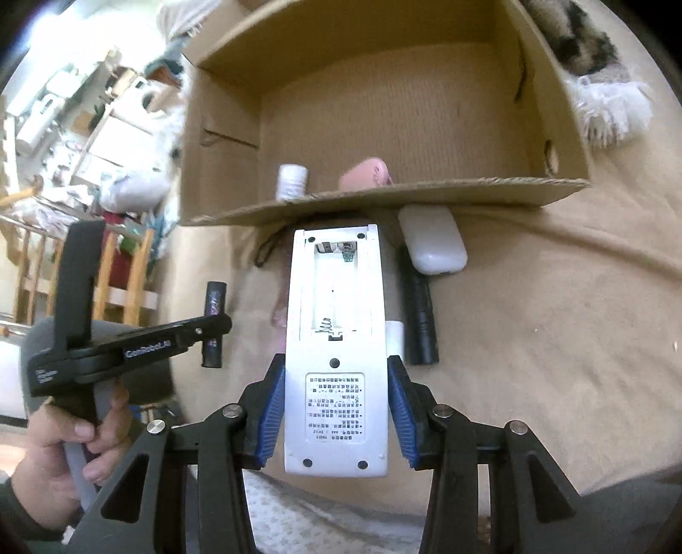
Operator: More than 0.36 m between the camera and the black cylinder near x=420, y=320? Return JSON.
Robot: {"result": false}
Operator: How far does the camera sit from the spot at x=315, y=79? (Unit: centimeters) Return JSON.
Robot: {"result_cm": 20.7}
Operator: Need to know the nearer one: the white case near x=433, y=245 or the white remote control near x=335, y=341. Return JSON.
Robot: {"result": "white remote control"}
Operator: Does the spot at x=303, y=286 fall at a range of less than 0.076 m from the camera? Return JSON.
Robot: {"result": false}
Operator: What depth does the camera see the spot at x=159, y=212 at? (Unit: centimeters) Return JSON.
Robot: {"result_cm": 149.6}
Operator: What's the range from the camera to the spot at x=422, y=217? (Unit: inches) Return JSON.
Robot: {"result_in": 6.5}
